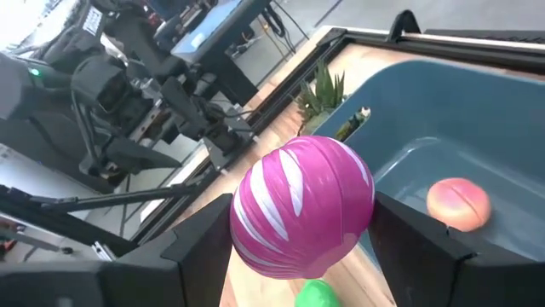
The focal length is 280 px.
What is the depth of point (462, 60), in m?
0.402
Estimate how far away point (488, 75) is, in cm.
23.2
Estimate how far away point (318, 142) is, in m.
0.091
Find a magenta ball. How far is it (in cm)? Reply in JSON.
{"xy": [301, 207], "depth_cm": 8.0}
